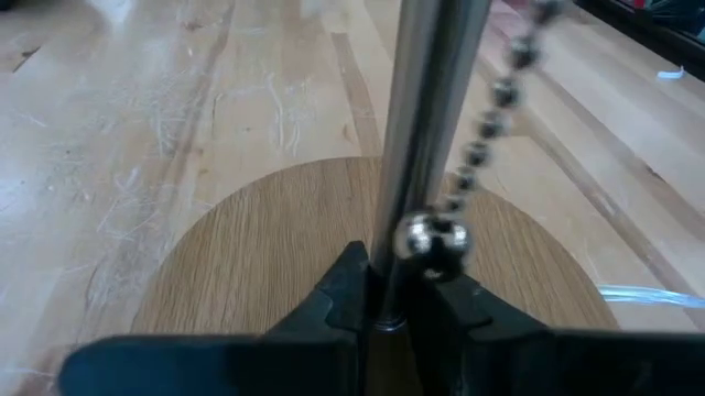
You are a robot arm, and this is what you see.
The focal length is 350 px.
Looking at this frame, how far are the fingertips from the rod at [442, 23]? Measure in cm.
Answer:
Around 7.3 centimeters.
